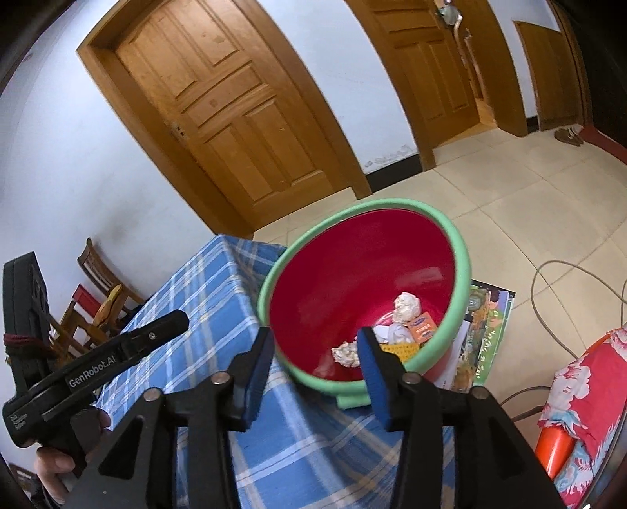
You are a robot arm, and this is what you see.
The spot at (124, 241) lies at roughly 137.8 centimetres from the camera.
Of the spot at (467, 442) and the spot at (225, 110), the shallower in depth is the spot at (467, 442).
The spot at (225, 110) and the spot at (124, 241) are 118.5 centimetres apart.
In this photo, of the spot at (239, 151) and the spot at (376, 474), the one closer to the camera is the spot at (376, 474).
